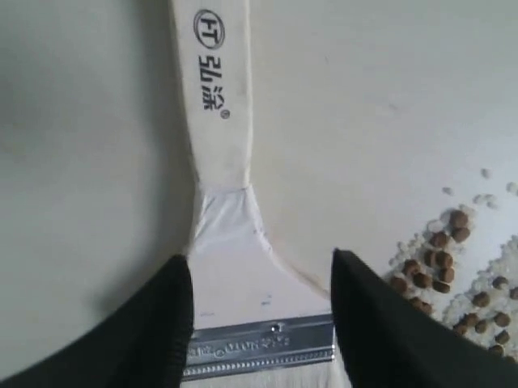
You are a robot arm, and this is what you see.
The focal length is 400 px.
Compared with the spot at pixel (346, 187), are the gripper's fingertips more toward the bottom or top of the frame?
bottom
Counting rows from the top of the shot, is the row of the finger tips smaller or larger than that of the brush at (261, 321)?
smaller
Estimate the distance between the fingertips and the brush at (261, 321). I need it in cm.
roughly 6.2 cm
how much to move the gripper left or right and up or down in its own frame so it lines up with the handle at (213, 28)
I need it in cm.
left 1.6 cm; up 7.1 cm
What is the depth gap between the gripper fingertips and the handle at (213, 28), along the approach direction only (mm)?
roughly 39 mm
